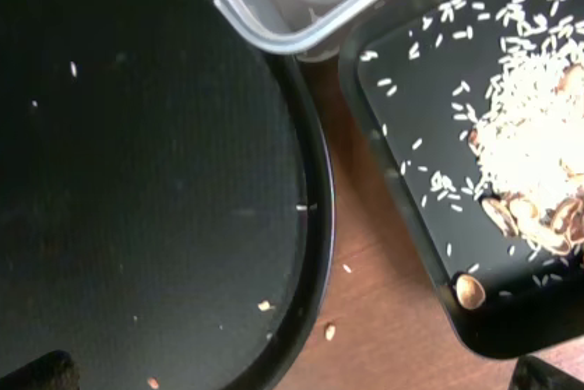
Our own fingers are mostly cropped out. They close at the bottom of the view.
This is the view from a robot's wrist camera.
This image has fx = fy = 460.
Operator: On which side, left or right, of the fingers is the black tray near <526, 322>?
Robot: right
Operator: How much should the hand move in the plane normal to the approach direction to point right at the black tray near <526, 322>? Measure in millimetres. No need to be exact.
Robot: right by 131mm / down by 91mm
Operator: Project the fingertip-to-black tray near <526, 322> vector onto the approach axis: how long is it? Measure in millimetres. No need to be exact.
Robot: 133mm
